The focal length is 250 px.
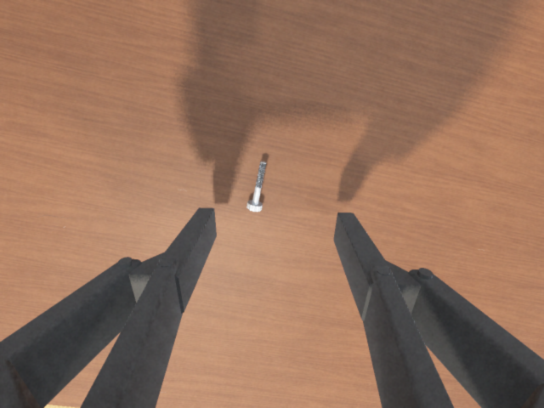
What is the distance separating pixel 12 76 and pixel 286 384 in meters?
0.301

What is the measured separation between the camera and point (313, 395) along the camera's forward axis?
0.249m

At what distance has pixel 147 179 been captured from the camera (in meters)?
0.153

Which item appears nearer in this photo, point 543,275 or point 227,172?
point 227,172

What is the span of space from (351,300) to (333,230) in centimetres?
6.7

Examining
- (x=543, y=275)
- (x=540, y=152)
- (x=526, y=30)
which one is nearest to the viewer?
(x=526, y=30)

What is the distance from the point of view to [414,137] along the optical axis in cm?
14.7

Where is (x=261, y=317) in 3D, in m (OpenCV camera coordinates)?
(-0.009, 0.092, 0.203)

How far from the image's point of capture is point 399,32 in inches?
4.92

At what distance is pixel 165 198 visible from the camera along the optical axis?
15.8cm

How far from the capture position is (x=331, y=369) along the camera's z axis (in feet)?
0.765

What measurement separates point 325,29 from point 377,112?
1.99 inches

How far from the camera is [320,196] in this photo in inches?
6.32

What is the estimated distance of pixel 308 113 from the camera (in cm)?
13.9

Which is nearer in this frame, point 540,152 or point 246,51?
point 246,51

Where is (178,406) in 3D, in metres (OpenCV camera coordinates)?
(-0.094, 0.202, 0.251)

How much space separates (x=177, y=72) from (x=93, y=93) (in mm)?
46

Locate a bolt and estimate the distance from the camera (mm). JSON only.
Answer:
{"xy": [254, 201], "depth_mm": 153}
